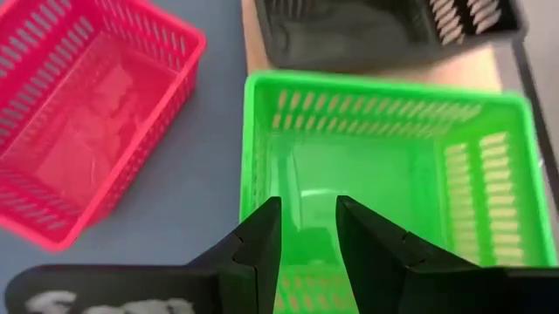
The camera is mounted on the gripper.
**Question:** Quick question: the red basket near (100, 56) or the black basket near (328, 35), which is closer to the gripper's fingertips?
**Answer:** The black basket.

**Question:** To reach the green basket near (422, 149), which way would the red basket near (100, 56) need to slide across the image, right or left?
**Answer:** Right.

